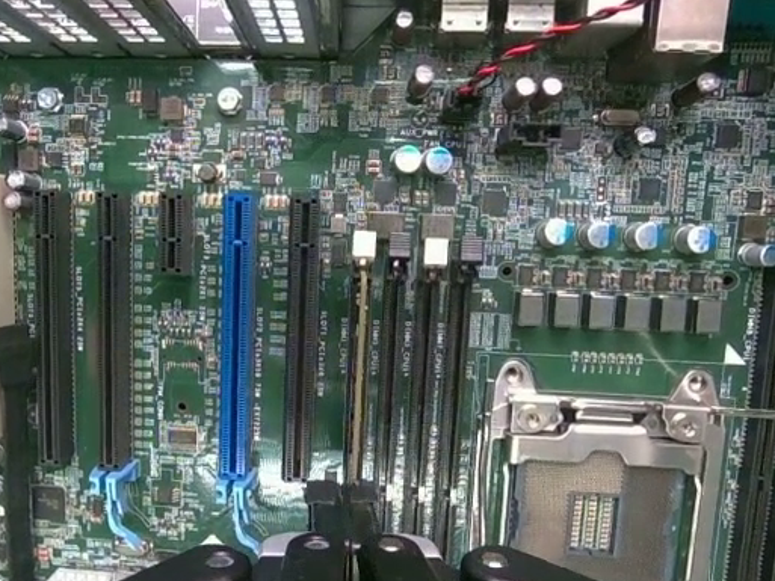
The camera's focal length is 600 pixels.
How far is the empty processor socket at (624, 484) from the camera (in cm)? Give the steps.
True size ≈ 7.1 cm
Edge pixels: (490, 470), (720, 495)
Size in pixels = √((720 − 490)² + (495 − 470)²) = 231 px
Distance = focal length × true size / size in pixels = 600 × 7.1 / 231 = 18.4 cm
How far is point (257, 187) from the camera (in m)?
0.187
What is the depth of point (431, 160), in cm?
17.3
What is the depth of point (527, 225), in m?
0.181
